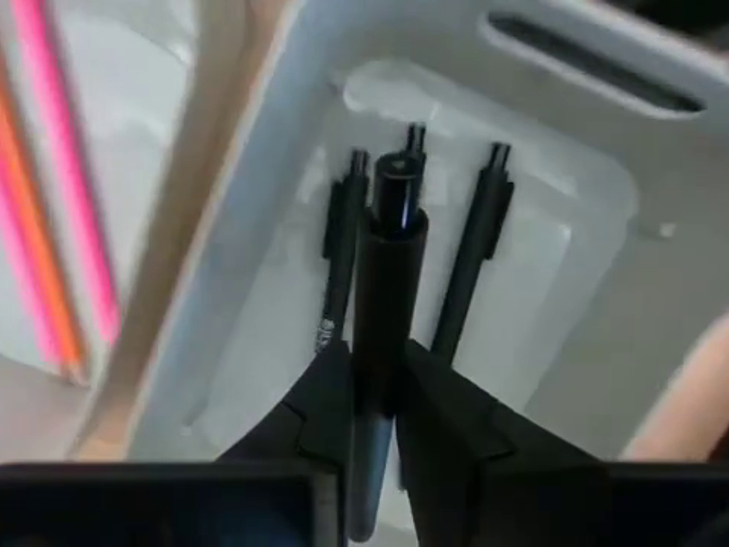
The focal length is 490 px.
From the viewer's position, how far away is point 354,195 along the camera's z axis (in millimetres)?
183

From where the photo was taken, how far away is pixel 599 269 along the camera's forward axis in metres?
0.192

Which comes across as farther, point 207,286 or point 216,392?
point 216,392

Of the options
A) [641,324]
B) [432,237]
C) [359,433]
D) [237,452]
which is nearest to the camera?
[237,452]

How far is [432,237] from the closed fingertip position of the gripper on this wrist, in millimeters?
89

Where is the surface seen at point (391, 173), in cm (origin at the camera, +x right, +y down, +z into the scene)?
(0.4, -1.4, 7.2)

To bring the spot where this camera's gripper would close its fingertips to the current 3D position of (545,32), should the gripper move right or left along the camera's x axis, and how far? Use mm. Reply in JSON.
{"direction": "right", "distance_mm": 42}

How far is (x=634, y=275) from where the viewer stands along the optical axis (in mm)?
179

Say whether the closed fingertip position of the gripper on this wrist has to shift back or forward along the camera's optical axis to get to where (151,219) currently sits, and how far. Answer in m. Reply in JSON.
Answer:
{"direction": "forward", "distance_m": 0.024}

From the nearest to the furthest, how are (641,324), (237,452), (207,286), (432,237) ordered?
(237,452), (207,286), (641,324), (432,237)

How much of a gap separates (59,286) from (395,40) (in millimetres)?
159

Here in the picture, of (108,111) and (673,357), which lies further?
(108,111)

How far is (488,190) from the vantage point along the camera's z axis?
0.597ft

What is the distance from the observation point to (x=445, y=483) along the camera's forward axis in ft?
0.230

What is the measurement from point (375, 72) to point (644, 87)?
8.5 cm

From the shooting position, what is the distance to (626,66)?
11.8cm

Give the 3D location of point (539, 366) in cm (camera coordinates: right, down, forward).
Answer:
(6.8, 3.7, 20.0)

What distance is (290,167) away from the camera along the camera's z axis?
0.592ft

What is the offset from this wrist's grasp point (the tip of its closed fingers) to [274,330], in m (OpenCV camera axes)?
(-0.038, 0.004, 0.087)

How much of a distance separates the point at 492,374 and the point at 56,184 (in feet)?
0.616

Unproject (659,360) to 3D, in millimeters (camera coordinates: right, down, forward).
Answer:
(88, 26, 154)

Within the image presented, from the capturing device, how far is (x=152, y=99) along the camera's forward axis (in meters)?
0.176

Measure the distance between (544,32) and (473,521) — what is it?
0.360ft

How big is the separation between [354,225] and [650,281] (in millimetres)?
101

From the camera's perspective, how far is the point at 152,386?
0.120 metres

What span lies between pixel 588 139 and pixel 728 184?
0.044 metres

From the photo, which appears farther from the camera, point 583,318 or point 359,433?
point 583,318
